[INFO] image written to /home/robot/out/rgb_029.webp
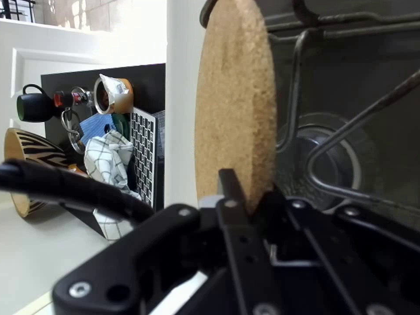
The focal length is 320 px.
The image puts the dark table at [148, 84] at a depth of 69.7 centimeters.
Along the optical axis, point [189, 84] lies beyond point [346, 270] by 27.1 centimeters.
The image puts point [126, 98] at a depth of 72.2 centimeters.
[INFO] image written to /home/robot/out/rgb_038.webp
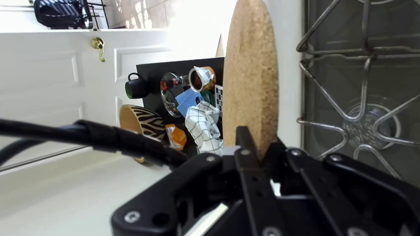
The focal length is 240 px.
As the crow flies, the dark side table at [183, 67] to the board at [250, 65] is 83.9 centimeters.
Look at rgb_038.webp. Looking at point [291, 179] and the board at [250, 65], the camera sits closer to point [291, 179].
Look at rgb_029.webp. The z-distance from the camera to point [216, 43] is 19.2 centimeters.
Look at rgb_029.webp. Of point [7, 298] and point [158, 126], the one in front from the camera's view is point [158, 126].
